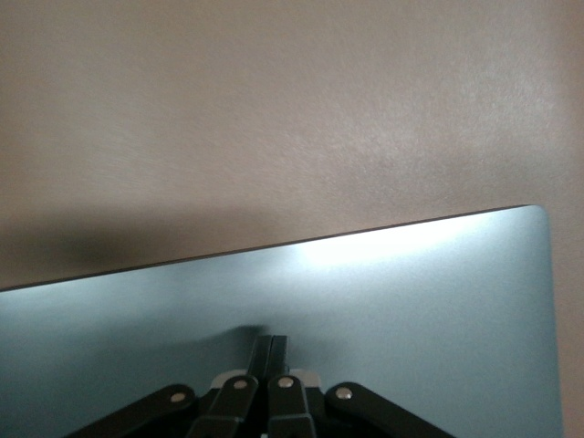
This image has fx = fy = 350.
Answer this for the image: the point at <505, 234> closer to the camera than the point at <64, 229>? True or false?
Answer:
False
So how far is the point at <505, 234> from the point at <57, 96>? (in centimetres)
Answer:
24.5 cm
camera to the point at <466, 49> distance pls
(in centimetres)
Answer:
19.2 cm
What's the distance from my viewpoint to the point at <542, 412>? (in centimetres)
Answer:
21.3 cm
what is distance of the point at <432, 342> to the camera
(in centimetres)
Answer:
19.9 cm
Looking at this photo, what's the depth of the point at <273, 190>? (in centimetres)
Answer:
18.4 cm
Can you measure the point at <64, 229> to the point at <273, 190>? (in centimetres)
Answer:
10.5 cm
